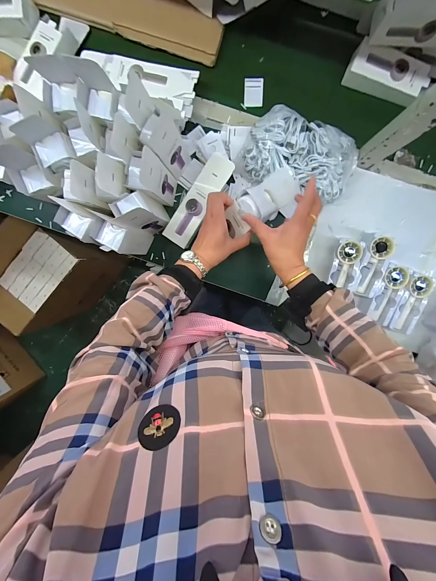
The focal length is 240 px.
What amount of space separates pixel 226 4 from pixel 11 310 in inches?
58.91

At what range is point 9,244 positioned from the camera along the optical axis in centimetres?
105.7

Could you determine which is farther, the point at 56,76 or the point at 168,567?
the point at 56,76

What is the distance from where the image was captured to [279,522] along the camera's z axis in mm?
143

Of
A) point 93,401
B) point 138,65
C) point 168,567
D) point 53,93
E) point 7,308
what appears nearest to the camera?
point 168,567

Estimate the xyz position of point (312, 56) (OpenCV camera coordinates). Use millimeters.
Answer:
(237, -591, 608)

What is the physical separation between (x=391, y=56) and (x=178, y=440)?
84.9 cm

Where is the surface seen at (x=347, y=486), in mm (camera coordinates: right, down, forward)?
(84, 127, 156)

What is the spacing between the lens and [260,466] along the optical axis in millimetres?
166

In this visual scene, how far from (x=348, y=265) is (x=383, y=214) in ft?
0.579

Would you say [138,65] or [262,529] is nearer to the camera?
[262,529]

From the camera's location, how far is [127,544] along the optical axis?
14.0cm

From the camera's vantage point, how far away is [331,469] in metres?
0.165

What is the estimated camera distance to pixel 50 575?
0.122 metres

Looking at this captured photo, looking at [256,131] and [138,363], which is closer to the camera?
[138,363]

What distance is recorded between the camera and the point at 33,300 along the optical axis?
3.792 feet

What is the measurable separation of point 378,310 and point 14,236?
1.391 m

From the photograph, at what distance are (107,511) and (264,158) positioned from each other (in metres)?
0.636

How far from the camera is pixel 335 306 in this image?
0.377 metres

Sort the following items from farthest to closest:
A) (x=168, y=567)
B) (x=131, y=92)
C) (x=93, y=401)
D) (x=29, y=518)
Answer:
(x=131, y=92)
(x=93, y=401)
(x=29, y=518)
(x=168, y=567)

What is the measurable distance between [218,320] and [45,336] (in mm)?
1433

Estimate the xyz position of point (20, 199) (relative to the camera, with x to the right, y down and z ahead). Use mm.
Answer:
(-564, -261, 689)

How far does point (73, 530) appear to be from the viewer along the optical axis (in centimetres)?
13.7
